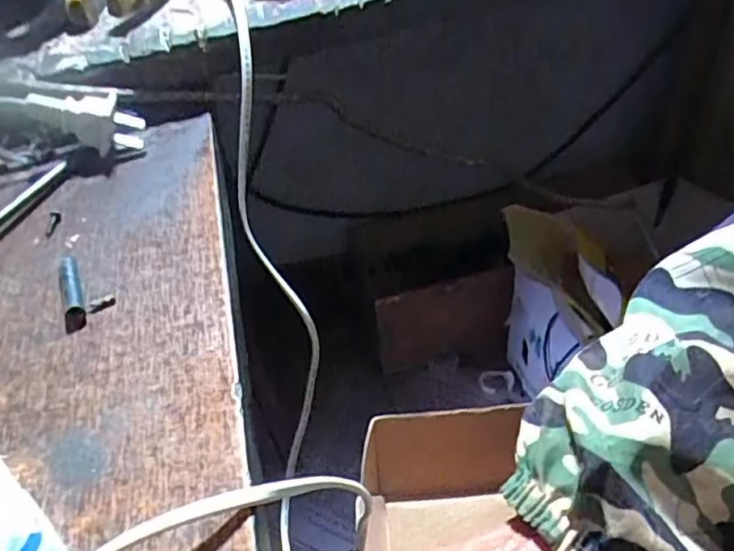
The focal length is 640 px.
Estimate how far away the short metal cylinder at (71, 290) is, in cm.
26.3
